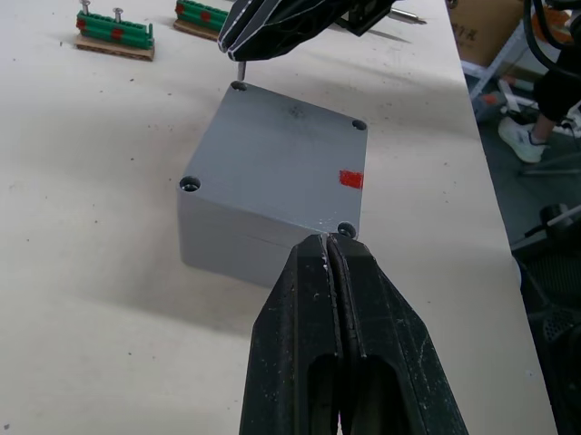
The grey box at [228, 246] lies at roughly 6 inches from the camera.
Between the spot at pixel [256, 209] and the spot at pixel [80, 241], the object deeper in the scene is the spot at pixel [80, 241].
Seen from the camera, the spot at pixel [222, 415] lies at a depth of 6 inches.
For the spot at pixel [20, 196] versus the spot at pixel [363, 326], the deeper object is the spot at pixel [20, 196].
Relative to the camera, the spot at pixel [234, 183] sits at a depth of 5 inches.
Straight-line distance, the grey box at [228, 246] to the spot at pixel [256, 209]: 1 inch.
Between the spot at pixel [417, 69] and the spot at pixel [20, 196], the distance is 13 inches.
